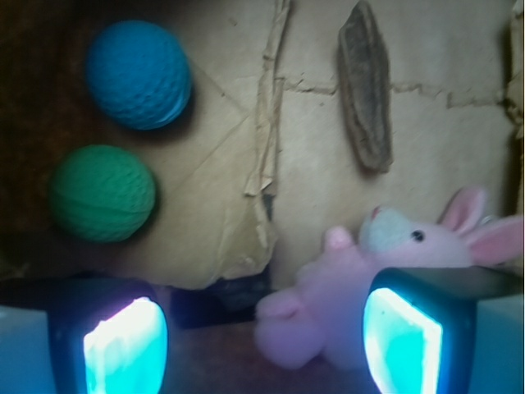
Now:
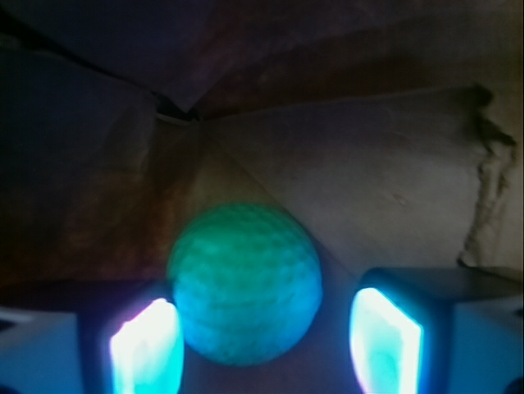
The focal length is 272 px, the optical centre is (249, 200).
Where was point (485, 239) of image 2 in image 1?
[281, 43]
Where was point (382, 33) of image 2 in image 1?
out of view
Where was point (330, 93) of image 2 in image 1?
out of view
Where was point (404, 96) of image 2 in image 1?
out of view
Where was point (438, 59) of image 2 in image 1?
out of view
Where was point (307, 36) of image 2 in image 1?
out of view
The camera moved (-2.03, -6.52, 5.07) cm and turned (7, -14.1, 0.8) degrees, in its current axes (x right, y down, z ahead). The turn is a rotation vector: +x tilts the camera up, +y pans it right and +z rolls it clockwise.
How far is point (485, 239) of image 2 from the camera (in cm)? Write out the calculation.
In image 1: (281, 43)
Lens distortion: too large to triangulate
Estimated depth ≈ 6.7 cm
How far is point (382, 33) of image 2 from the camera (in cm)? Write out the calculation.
In image 1: out of view, so can't triangulate
Estimated depth ≈ 7.6 cm
